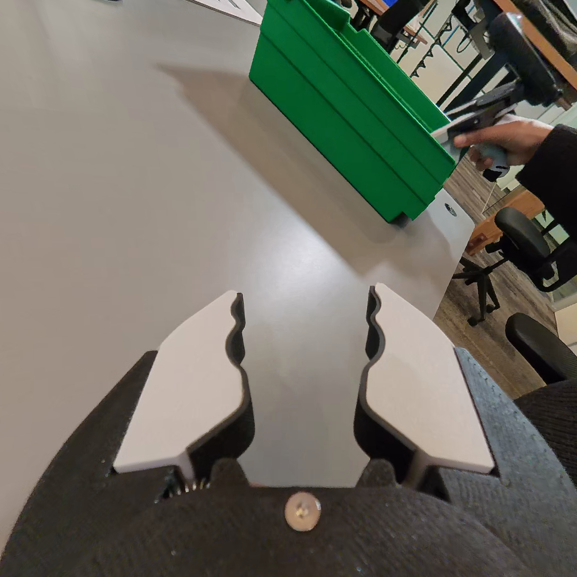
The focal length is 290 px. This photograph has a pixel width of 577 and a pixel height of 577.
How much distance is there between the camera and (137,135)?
24.3 cm

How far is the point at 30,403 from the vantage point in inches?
4.79

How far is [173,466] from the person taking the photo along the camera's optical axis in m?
0.060

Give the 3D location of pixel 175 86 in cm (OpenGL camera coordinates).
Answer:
(-10.6, 19.1, -30.9)

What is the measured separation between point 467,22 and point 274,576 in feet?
7.197

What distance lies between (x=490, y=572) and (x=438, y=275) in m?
0.393

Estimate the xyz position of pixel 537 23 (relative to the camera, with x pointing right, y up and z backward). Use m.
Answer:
(1.014, 1.059, -1.213)

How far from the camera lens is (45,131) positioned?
20.2cm

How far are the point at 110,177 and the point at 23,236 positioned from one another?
0.068 meters

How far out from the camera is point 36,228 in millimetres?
164

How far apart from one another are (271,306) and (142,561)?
0.172 metres

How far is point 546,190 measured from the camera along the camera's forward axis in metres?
0.412

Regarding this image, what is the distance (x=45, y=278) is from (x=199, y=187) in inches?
5.04

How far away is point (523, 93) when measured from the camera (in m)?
0.399

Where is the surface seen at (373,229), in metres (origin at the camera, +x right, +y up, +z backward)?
(0.106, 0.069, -0.361)

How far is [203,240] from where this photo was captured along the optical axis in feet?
0.711

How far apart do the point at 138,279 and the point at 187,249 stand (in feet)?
0.134

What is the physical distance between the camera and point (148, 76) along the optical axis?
11.60 inches
